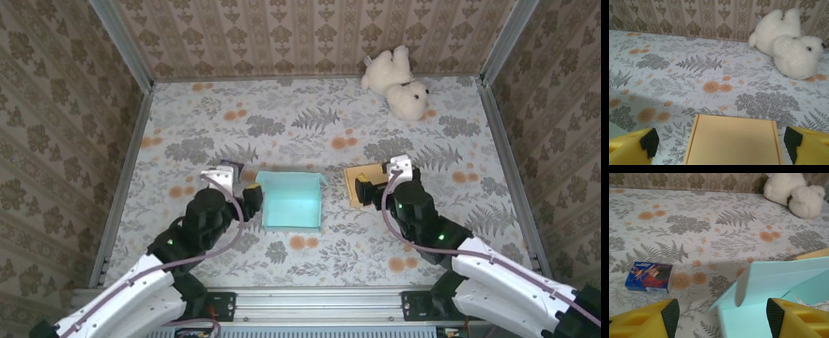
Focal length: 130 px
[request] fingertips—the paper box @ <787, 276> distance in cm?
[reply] 10.7 cm.
